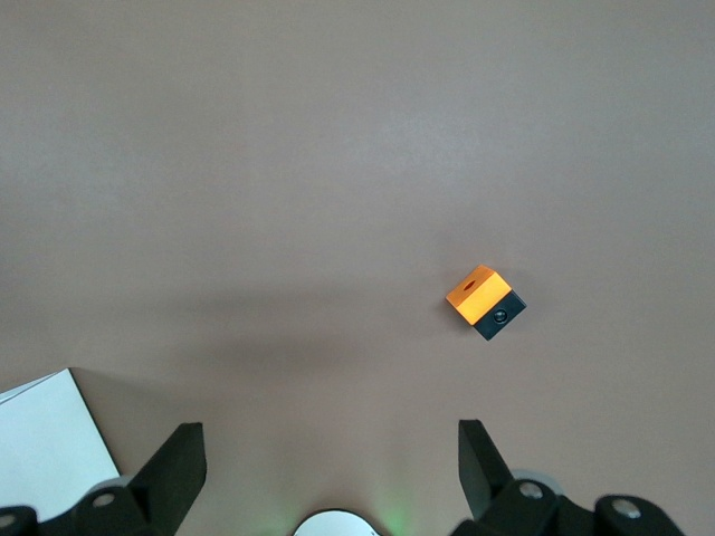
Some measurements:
Relative to the camera, pixel (247,243) sits at a depth of 63.6cm.
The real-world distance between pixel (173,342) and pixel (247,243) is approximately 19.2cm.
Pixel (321,125) has a depth from the camera of 61.1cm.
A straight line from pixel (507,26) to pixel (371,324) would be 46.3cm long.
As far as I can tell, pixel (173,342) is 65.8cm from the camera.
From where the picture was taken, pixel (389,126) is about 61.2cm away.
